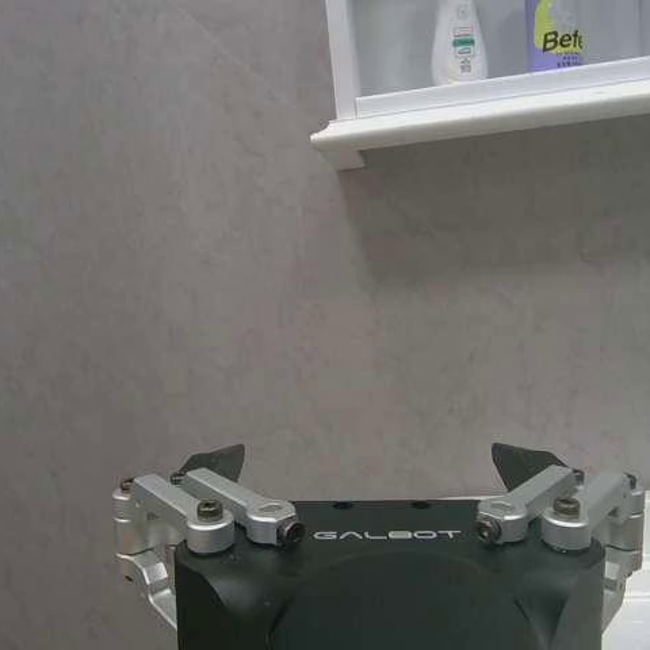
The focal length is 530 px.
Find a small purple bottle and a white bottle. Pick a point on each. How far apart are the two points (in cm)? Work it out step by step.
Small purple bottle: at (554, 37), depth: about 43.3 cm
White bottle: at (458, 44), depth: about 44.4 cm
Gap in the image plane: about 7.7 cm
Depth gap = 44.4 - 43.3 = 1.1 cm
Distance = sqrt(gap in the image plane^2 + depth gap^2) = sqrt(7.7^2 + 1.1^2) = 7.8 cm
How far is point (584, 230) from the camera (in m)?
0.522
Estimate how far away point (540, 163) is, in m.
0.518
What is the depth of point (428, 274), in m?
0.551
